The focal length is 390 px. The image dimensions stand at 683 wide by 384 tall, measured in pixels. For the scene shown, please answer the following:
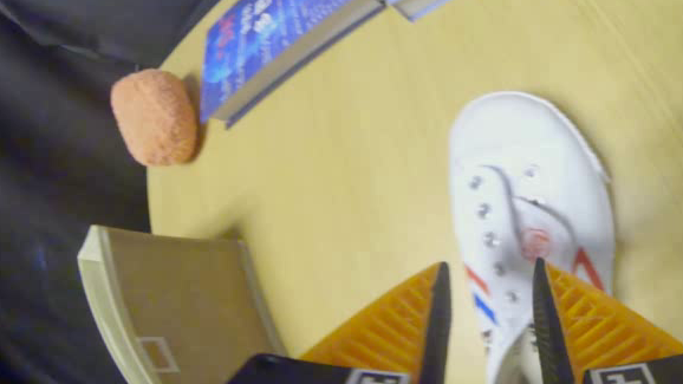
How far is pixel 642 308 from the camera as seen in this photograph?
6.87 inches

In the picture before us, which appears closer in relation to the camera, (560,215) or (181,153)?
(560,215)

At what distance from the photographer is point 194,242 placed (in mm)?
378

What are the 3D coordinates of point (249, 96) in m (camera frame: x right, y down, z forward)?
(-0.111, -0.117, 0.431)

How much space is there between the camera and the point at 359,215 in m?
0.321

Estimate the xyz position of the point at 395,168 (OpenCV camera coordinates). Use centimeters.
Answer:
(4.2, -2.1, 29.9)

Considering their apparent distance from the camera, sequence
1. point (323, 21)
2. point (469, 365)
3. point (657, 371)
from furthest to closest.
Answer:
point (323, 21) > point (469, 365) > point (657, 371)

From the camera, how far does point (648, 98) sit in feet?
0.554

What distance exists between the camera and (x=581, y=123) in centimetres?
19.9

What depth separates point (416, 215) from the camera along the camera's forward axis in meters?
0.284

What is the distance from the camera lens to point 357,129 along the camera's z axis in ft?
1.076

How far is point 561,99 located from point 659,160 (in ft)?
0.256

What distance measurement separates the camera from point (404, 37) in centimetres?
30.2

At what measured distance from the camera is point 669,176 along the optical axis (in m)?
0.163

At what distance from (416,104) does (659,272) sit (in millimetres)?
222

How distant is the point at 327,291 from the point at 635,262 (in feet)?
0.833

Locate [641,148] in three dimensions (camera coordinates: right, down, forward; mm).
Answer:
(171, -24, 174)

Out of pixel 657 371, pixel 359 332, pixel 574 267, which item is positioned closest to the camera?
pixel 657 371

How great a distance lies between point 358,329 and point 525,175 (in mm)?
127

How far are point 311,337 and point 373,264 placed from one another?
0.132 metres

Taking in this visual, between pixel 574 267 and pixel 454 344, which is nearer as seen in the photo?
pixel 574 267

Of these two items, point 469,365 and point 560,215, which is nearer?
point 560,215

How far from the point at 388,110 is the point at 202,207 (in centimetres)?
32.9
